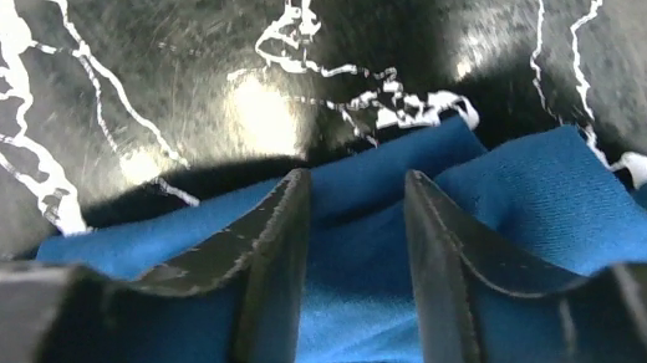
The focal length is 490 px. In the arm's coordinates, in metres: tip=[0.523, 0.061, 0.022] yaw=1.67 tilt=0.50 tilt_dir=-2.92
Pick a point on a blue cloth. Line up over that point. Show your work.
Blue cloth: at (539, 189)
Going straight down, the gripper lands at: (355, 176)
Gap right in the picture ≈ 0.053 m
Gap up in the picture ≈ 0.004 m
Picture right, in the arm's axes = (cos(yaw), sin(yaw)) = (cos(1.67), sin(1.67)) = (-0.099, 0.995)
Picture up, in the arm's axes = (-sin(yaw), cos(yaw)) = (-0.995, -0.099)
Move = gap right · picture right + gap up · picture up = 0.053 · (-0.099, 0.995) + 0.004 · (-0.995, -0.099) = (-0.009, 0.052) m
Goal = tip + move = (0.523, 0.061) + (-0.009, 0.052) = (0.514, 0.113) m
Distance to move = √((-0.009)² + 0.052²) = 0.053 m
Lined up already (within 0.02 m)? 0.053 ≥ 0.02, so no
